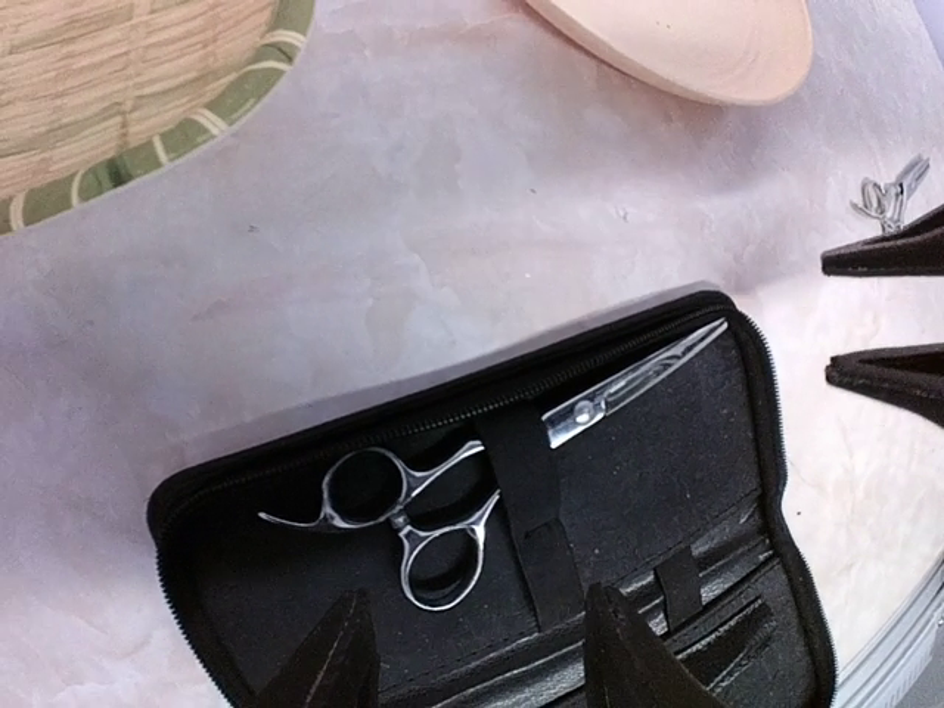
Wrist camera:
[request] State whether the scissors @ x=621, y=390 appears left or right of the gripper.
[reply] right
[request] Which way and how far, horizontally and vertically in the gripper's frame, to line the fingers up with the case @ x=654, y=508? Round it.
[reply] 6 cm to the right, then 4 cm down
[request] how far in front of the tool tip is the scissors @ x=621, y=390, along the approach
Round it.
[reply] 8 cm
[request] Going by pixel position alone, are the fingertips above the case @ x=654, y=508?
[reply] no
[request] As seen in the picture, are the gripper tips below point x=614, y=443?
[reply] yes
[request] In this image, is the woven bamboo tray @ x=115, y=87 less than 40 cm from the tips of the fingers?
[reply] yes
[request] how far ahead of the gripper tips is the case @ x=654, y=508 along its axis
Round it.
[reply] 7 cm
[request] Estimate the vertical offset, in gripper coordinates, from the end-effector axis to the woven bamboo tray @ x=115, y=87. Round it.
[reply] 11 cm up
